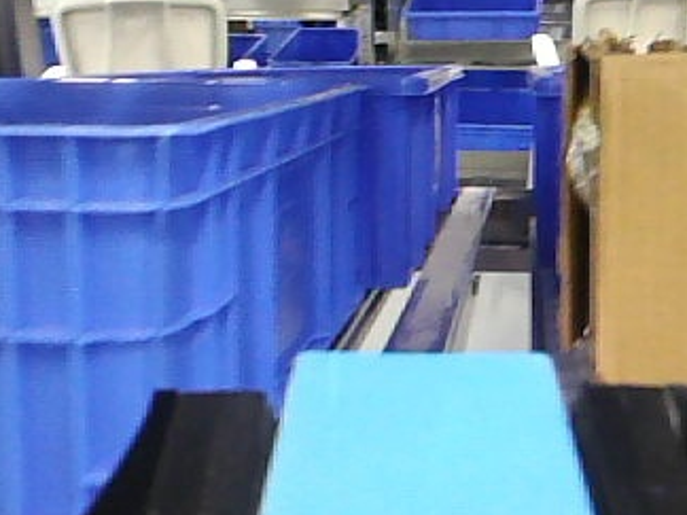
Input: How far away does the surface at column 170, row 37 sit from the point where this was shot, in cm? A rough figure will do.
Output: Approx. 244 centimeters
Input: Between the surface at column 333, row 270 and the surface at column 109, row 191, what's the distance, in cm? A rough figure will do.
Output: Approx. 33 centimeters
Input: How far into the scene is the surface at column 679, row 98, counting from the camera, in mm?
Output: Approx. 418 millimeters
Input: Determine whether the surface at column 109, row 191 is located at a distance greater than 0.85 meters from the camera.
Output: No
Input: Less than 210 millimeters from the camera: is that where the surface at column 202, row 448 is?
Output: Yes
